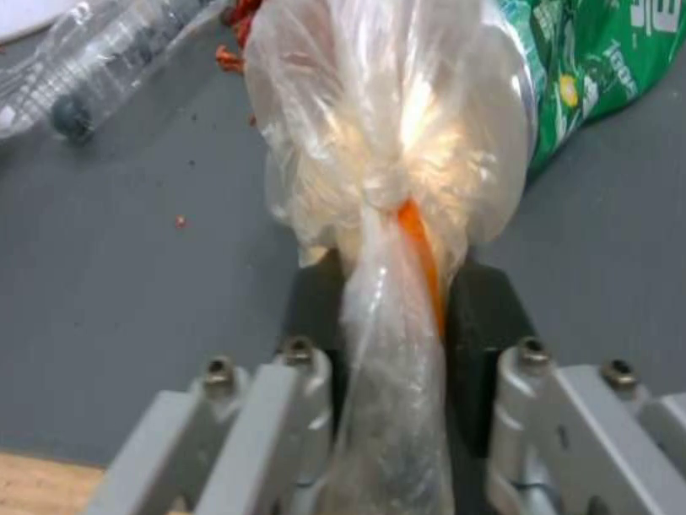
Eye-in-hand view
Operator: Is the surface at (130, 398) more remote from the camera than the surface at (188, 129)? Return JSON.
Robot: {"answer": false}
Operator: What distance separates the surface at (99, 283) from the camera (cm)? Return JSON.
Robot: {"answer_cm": 17.5}
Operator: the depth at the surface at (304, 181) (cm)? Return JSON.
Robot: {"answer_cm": 11.7}
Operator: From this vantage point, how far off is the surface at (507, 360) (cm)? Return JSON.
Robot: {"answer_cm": 8.5}
